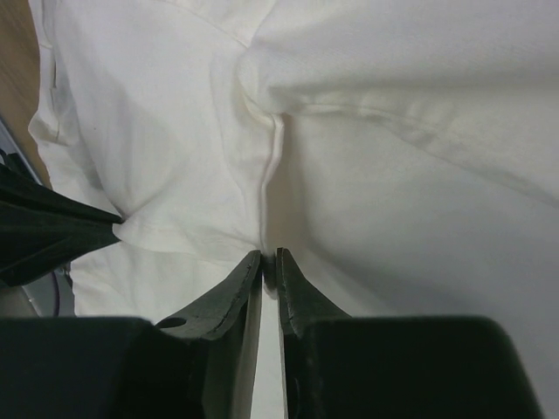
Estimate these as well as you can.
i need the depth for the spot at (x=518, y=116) 0.08 metres.
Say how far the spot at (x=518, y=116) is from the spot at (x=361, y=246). 0.07 metres.
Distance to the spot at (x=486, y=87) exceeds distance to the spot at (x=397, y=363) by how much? 0.05 metres.
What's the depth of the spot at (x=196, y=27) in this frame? 0.15 metres.
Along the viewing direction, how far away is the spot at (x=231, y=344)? 0.07 metres.
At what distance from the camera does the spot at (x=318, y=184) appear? 0.13 metres.
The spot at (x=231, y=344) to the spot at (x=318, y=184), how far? 0.08 metres.
